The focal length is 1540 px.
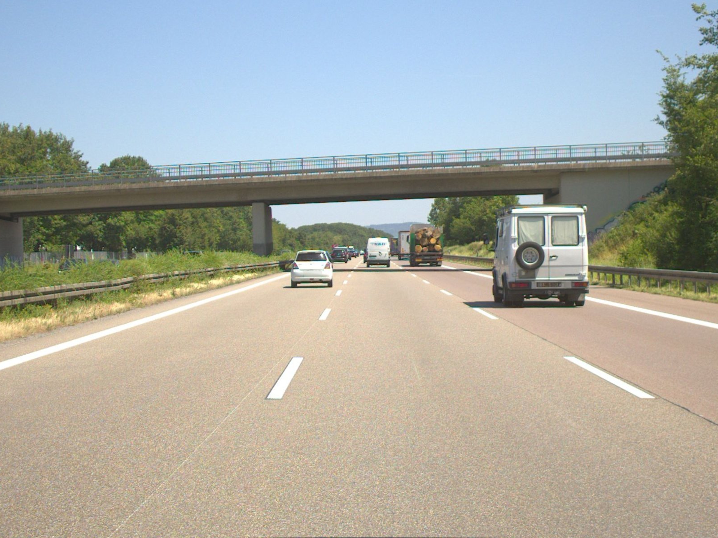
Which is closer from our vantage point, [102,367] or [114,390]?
[114,390]

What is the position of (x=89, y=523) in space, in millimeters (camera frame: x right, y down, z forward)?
(-1500, 1407, 8559)

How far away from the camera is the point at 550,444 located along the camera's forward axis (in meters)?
12.0

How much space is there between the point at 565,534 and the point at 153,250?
158 feet

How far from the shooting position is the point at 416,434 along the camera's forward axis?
12.7 m

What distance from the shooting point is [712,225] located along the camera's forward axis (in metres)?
62.0

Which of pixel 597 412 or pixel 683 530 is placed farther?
pixel 597 412

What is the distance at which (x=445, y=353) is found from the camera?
2241cm

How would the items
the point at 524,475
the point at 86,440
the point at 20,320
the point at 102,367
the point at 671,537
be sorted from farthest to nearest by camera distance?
the point at 20,320
the point at 102,367
the point at 86,440
the point at 524,475
the point at 671,537

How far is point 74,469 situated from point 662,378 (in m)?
9.02

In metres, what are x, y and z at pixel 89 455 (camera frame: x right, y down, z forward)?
(-1.99, 1.37, 11.41)

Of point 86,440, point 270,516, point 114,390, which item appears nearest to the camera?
point 270,516

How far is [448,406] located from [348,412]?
113 centimetres

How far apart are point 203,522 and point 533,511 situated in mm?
1918

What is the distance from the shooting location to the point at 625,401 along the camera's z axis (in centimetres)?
1525

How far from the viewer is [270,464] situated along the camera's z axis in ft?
35.6

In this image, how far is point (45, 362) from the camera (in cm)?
2100

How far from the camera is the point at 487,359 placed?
21132 millimetres

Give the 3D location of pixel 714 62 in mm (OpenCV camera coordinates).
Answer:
(13090, -7555, 56541)

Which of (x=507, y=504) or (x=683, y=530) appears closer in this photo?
(x=683, y=530)

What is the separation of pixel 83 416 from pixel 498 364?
24.1 feet

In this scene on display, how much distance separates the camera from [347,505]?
911cm

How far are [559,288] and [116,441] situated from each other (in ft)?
89.4
